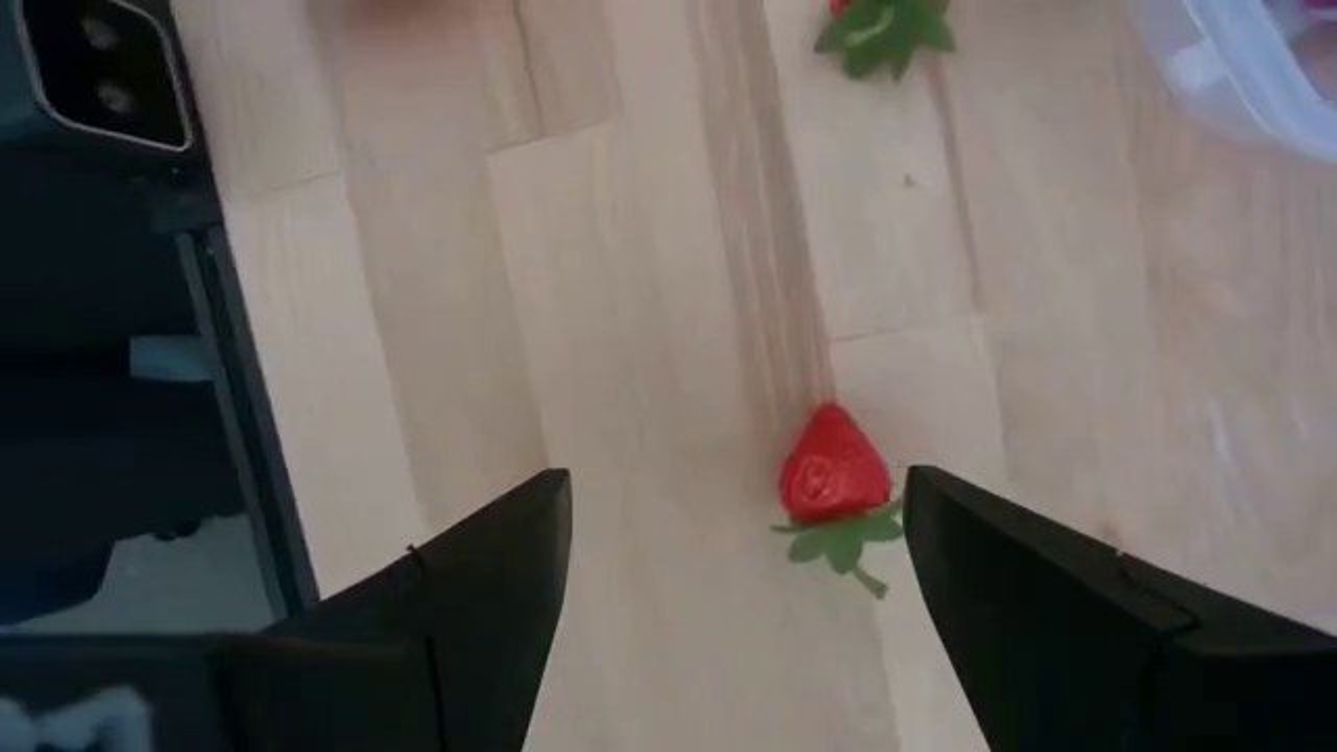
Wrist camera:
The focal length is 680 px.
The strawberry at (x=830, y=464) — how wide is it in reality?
I'd say 29 millimetres.
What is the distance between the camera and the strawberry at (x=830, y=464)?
Somewhere near 185 millimetres.
